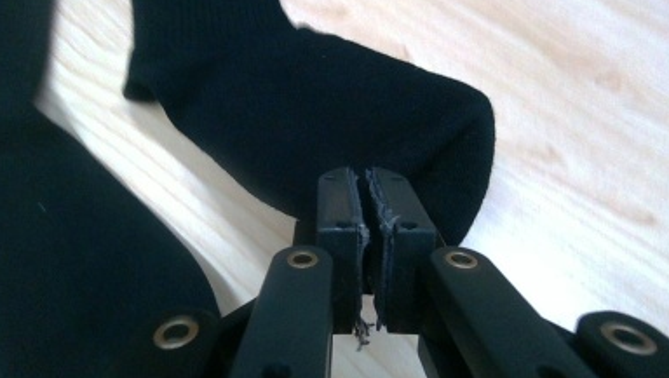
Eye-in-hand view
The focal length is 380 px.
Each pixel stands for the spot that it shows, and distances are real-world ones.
Operator: how far point (659, 290) from point (56, 94)
Robot: 11.0 inches
Operator: Give the 3D distance separating point (453, 39) and point (640, 279).
Robot: 5.5 inches
Operator: I want to know how far point (439, 293) is from the camera.
Robot: 2.7 inches
Operator: Tell me the distance from the viewpoint to point (176, 49).
Robot: 6.9 inches
Operator: the depth at point (140, 303)?
Robot: 4.9 inches
Operator: Which sits further from the lens, point (56, 94) or point (453, 39)?
Robot: Point (453, 39)
